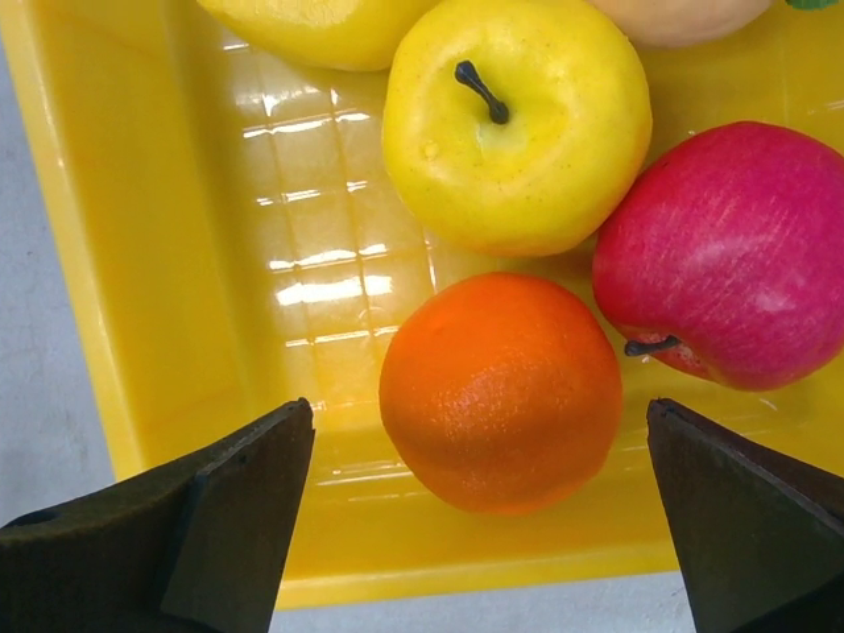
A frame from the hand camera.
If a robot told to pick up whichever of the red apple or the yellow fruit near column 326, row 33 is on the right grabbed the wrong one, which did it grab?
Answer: the yellow fruit
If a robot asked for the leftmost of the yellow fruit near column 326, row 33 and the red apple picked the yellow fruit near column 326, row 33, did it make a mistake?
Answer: no
